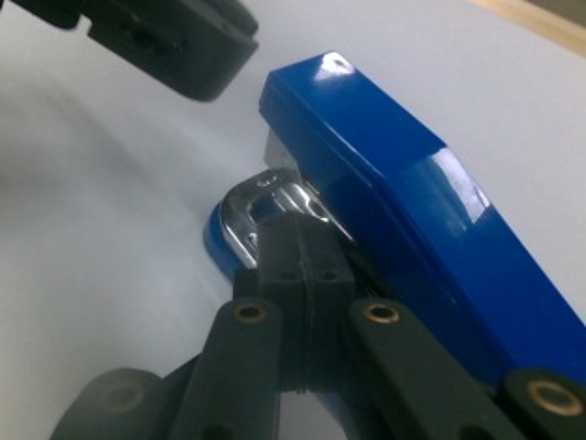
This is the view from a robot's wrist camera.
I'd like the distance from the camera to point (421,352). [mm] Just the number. 60
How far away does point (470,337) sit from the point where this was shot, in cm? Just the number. 8.3
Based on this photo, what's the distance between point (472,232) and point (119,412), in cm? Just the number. 7.4
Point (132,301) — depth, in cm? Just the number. 11.9
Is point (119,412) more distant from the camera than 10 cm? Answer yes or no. no
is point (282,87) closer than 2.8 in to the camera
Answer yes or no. no
